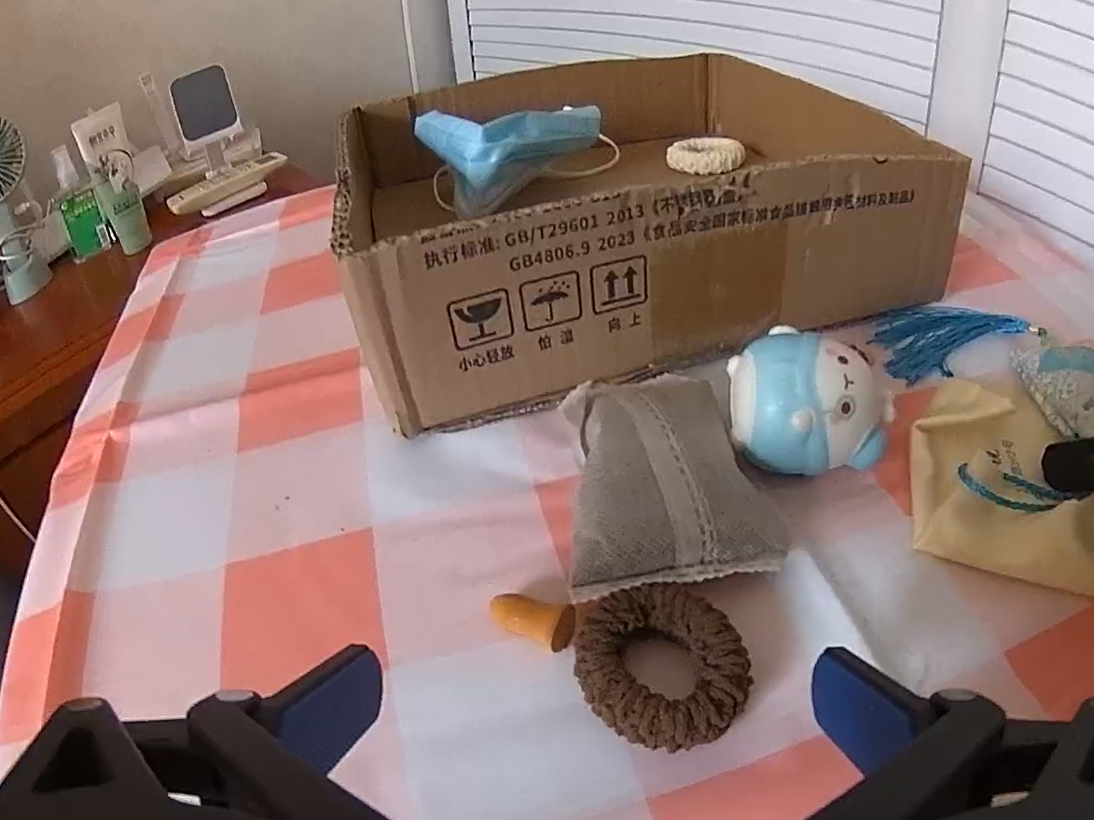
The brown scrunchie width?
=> 0.045 m.
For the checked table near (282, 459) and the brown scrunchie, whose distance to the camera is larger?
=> The checked table.
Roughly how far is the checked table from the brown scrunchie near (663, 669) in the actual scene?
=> 0.166 m.
